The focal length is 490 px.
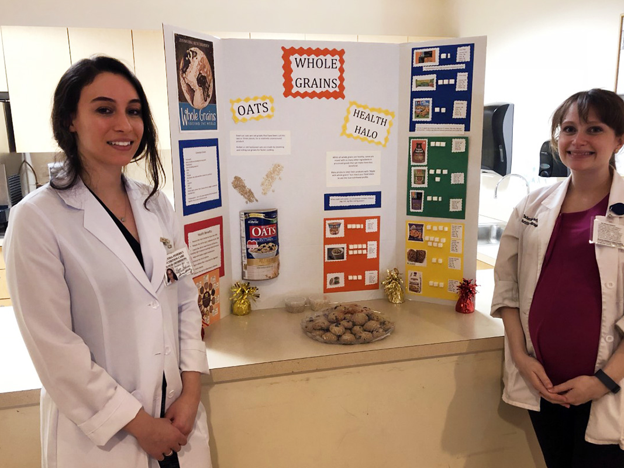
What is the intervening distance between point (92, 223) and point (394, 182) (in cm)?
115

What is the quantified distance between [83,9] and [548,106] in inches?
128

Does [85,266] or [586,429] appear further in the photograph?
[586,429]

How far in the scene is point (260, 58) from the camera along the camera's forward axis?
68.2 inches

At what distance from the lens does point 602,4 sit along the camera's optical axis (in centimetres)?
261

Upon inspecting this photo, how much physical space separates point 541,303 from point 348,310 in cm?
62

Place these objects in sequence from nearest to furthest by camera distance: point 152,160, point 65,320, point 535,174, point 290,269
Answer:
1. point 65,320
2. point 152,160
3. point 290,269
4. point 535,174

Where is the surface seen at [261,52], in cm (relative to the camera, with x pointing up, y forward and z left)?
(63, 173, 18)

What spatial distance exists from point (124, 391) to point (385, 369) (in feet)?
2.64

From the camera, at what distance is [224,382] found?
1.46 metres

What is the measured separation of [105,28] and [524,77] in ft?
9.70

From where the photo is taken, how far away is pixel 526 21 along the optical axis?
3.22 m

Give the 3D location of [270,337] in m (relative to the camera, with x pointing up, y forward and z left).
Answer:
(-0.34, 1.64, 0.14)

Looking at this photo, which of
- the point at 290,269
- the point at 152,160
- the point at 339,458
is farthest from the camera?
the point at 290,269

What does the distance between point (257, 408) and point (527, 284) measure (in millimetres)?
877

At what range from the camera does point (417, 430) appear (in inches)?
64.0

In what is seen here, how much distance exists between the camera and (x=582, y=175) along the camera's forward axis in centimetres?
134

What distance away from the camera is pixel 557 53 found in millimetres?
2961

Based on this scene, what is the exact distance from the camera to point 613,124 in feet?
4.10

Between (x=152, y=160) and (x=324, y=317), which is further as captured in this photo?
(x=324, y=317)

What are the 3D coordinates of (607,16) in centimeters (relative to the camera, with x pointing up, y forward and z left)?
(116, 258, -158)

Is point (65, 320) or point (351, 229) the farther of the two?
point (351, 229)

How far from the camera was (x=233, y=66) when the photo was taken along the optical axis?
1730 mm
